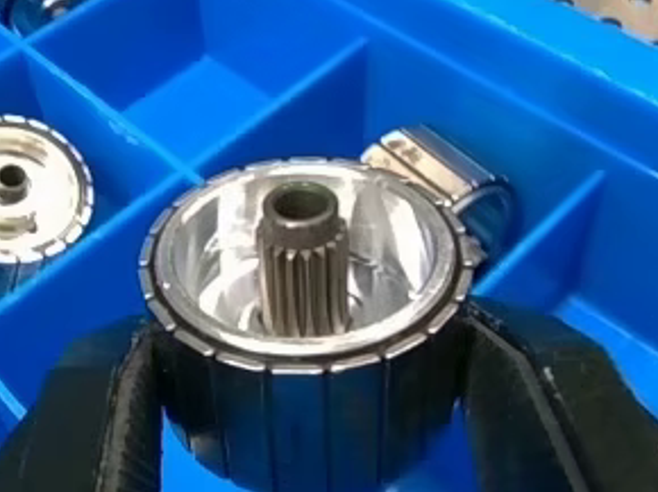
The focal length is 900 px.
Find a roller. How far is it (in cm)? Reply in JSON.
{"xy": [302, 325], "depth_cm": 9.3}
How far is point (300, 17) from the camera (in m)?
0.185
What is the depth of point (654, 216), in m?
0.140
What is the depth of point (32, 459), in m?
0.072
